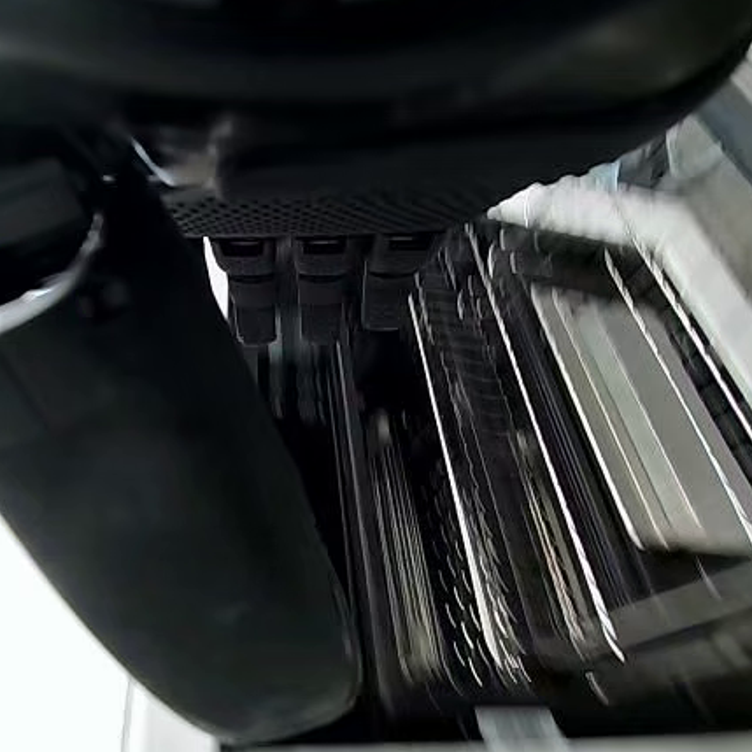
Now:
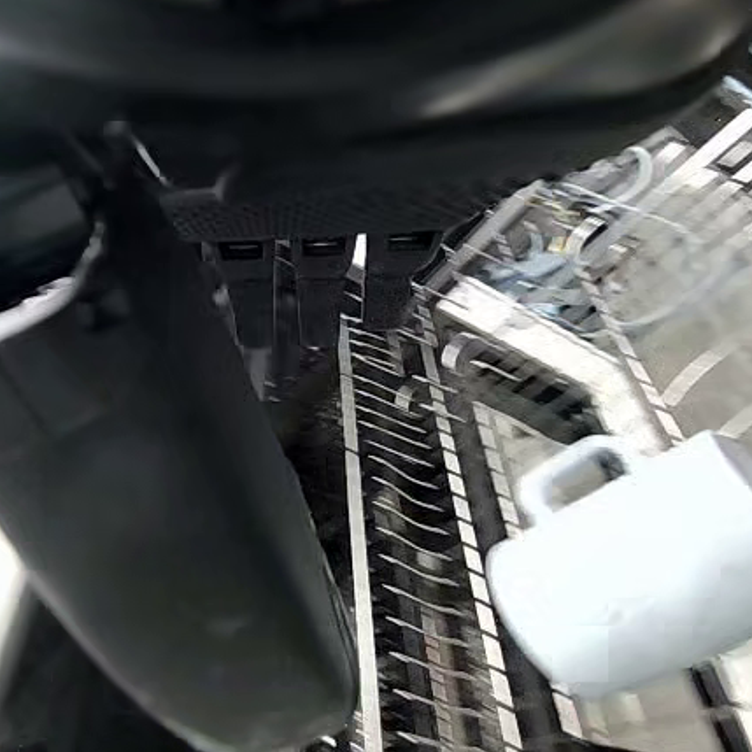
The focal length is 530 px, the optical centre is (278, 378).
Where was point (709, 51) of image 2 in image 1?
on the gripper
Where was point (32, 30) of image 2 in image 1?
on the gripper
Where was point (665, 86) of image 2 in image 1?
on the gripper
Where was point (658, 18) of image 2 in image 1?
on the gripper
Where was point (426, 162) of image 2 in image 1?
on the gripper
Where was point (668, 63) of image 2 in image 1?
on the gripper
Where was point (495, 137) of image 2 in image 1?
on the gripper
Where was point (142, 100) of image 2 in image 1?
on the gripper
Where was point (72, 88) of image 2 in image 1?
on the gripper
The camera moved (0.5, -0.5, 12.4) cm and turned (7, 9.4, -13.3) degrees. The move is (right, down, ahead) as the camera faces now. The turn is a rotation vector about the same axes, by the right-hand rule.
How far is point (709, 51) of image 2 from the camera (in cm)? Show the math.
Same point in image 1: it moves with the camera, so can't triangulate
Estimated depth ~ 4.7 cm
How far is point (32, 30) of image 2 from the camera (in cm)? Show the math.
Same point in image 1: it moves with the camera, so can't triangulate
Estimated depth ~ 4.1 cm
